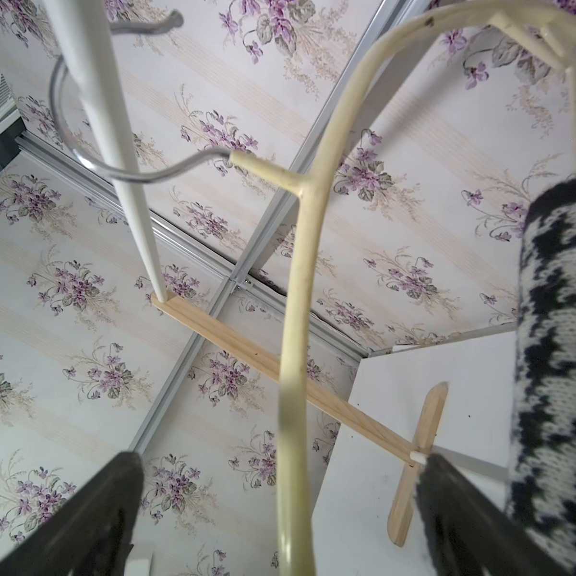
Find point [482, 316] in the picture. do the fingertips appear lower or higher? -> Lower
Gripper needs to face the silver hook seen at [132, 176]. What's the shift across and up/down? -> 6.3 cm to the left and 6.4 cm up
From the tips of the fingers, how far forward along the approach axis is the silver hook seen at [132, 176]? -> About 8.6 cm
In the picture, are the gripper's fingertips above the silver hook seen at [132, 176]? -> No
